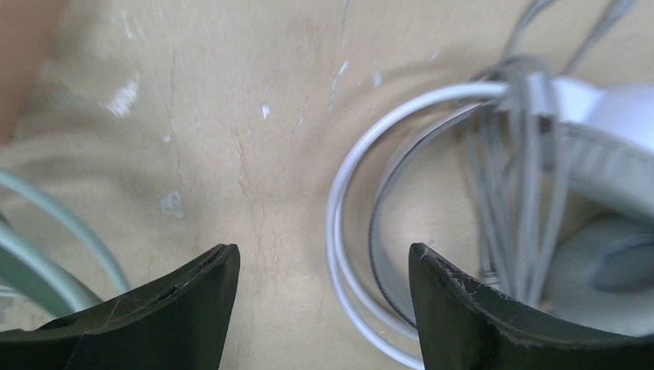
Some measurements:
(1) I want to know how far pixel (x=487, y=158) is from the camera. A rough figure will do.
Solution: Approximately 10 inches
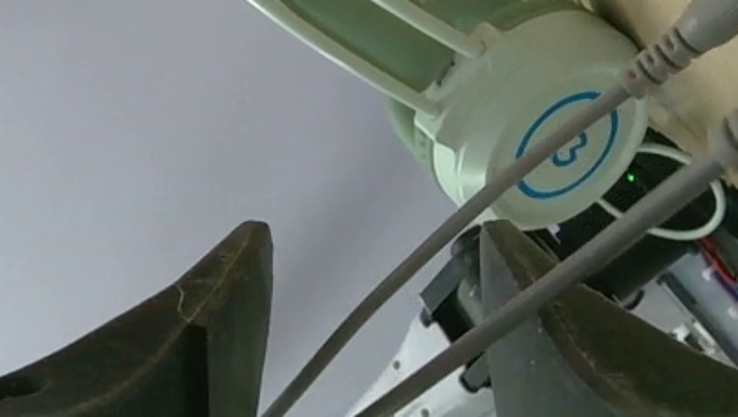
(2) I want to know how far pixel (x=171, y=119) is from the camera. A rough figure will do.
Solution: Approximately 27 inches
